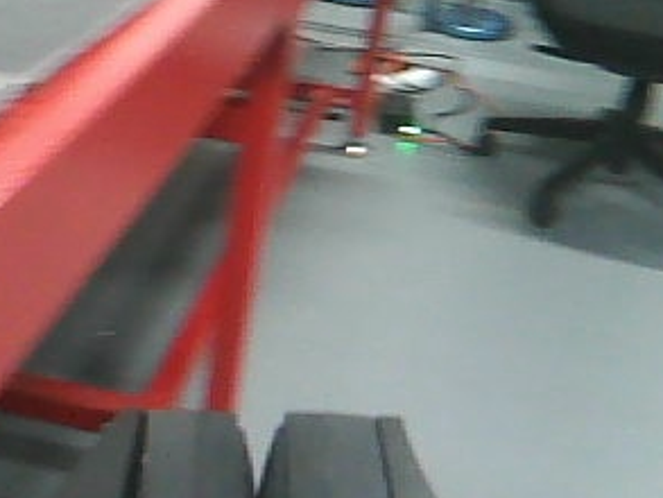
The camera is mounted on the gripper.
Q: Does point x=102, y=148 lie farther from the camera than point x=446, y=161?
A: No
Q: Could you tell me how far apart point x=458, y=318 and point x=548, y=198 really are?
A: Around 0.54 meters
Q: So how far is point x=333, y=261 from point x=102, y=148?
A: Around 1.65 meters
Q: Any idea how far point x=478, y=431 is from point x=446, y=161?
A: Around 1.16 meters
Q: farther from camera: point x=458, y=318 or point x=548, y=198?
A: Point x=548, y=198
